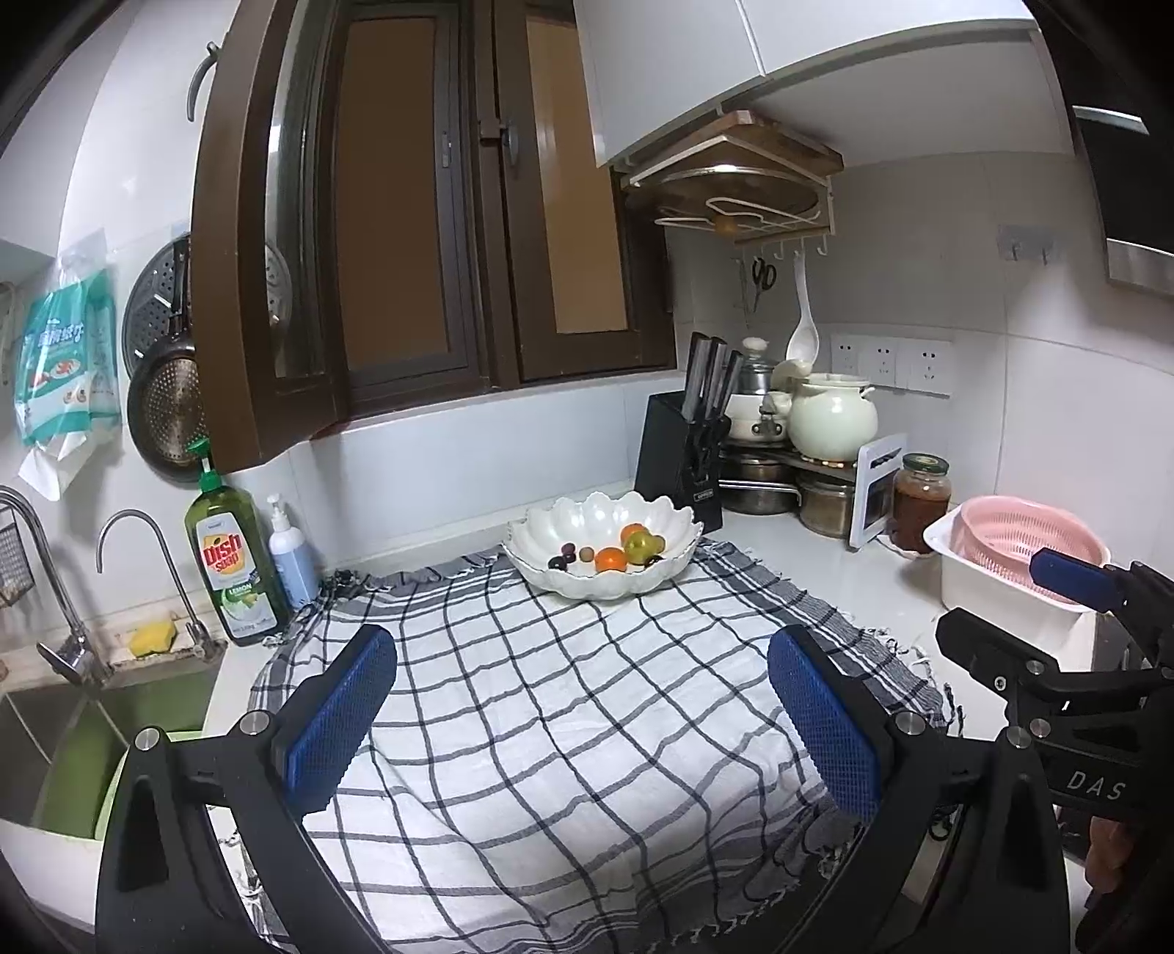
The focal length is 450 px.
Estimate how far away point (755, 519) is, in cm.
78.8
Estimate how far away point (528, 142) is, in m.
0.66
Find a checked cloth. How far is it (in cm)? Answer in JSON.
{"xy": [564, 776], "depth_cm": 32.7}
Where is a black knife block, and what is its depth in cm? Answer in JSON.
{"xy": [679, 465], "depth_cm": 70.1}
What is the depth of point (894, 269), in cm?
57.4
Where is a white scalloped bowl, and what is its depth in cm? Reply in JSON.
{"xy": [593, 525], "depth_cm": 76.3}
